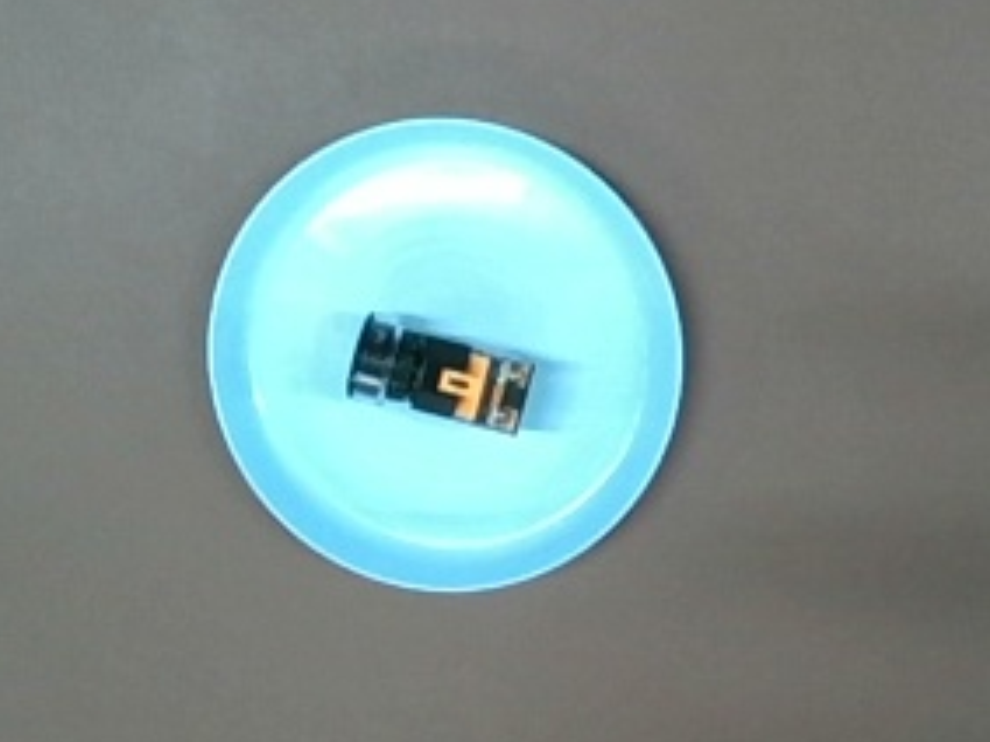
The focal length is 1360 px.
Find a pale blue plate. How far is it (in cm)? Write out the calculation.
Pixel: (456, 225)
Opposite edges: (211, 355), (680, 355)
Span in pixels = 680 - 211 = 469 px
True span ≈ 18.5 cm
Distance = focal length × true span / span in pixels = 1360 × 18.5 / 469 = 53.6 cm
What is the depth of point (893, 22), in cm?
52.4
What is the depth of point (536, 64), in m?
0.529
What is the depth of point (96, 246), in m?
0.542
